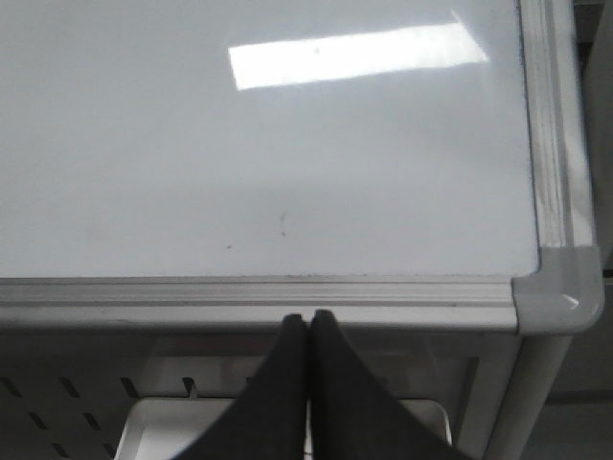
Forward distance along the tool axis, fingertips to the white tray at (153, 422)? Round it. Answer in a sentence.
Projected onto the approach axis, the distance from the fingertips to the white tray at (153, 422) comes to 14 cm.
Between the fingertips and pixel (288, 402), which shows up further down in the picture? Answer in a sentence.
Pixel (288, 402) is further down in the picture.
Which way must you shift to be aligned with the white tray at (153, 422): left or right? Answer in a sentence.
Horizontally, the white tray at (153, 422) is offset from the gripper to the left.
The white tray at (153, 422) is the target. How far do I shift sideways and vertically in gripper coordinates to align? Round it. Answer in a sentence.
The in-plane displacement from the gripper axis to the white tray at (153, 422) amounts to 10 cm to the left and 15 cm down.
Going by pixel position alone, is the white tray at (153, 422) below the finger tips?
Yes.
